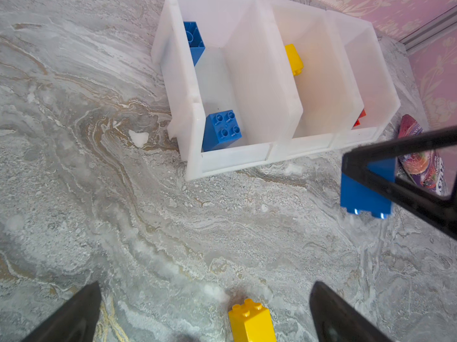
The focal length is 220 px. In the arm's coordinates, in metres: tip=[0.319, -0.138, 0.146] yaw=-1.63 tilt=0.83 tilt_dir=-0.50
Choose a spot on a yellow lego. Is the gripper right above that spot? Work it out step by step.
Yellow lego: pixel (249, 316)
Where the gripper would land: (144, 261)
Error right in the image ≈ 0.100 m
Error up in the image ≈ -0.051 m
Image right, in the arm's axes = (cos(yaw), sin(yaw)) = (cos(-1.63), sin(-1.63)) = (-0.059, -0.998)
Image up, in the arm's axes = (-sin(yaw), cos(yaw)) = (0.998, -0.059)
Move = error right × image right + error up × image up = 0.100 × (-0.059, -0.998) + (-0.051) × (0.998, -0.059) = (-0.057, -0.097) m
Target = tip + move = (0.319, -0.138) + (-0.057, -0.097) = (0.262, -0.235) m
Length of the move = √((-0.057)² + (-0.097)²) = 0.113 m
Lined up (within 0.02 m)? 0.113 ≥ 0.02, so no
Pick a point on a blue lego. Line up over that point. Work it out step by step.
Blue lego: pixel (359, 198)
Where the gripper would land: (144, 261)
Error right in the image ≈ 0.131 m
Error up in the image ≈ 0.046 m
Image right, in the arm's axes = (cos(yaw), sin(yaw)) = (cos(-1.63), sin(-1.63)) = (-0.059, -0.998)
Image up, in the arm's axes = (-sin(yaw), cos(yaw)) = (0.998, -0.059)
Move = error right × image right + error up × image up = 0.131 × (-0.059, -0.998) + 0.046 × (0.998, -0.059) = (0.038, -0.133) m
Target = tip + move = (0.319, -0.138) + (0.038, -0.133) = (0.357, -0.271) m
Length of the move = √(0.038² + (-0.133)²) = 0.138 m
Lined up before moving (within 0.02 m)? 0.138 ≥ 0.02, so no
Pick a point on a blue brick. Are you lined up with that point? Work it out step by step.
Blue brick: pixel (198, 40)
Where the gripper would land: (144, 261)
Error right in the image ≈ 0.038 m
Error up in the image ≈ 0.223 m
Image right, in the arm's axes = (cos(yaw), sin(yaw)) = (cos(-1.63), sin(-1.63)) = (-0.059, -0.998)
Image up, in the arm's axes = (-sin(yaw), cos(yaw)) = (0.998, -0.059)
Move = error right × image right + error up × image up = 0.038 × (-0.059, -0.998) + 0.223 × (0.998, -0.059) = (0.220, -0.051) m
Target = tip + move = (0.319, -0.138) + (0.220, -0.051) = (0.539, -0.189) m
Length of the move = √(0.220² + (-0.051)²) = 0.226 m
Lined up (within 0.02 m)? 0.226 ≥ 0.02, so no
